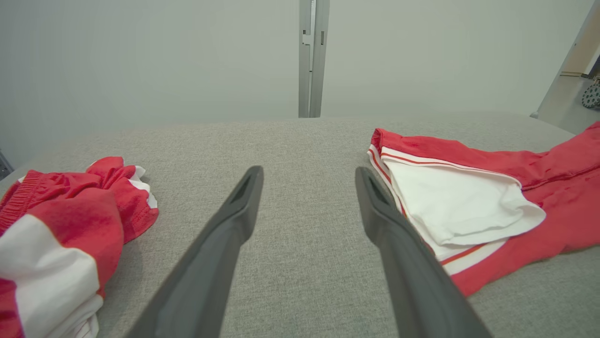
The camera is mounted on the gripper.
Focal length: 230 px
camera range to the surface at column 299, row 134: 0.389m.
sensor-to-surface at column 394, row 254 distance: 0.071m.
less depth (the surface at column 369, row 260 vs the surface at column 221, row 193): The surface at column 369, row 260.
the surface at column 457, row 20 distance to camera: 0.681m.
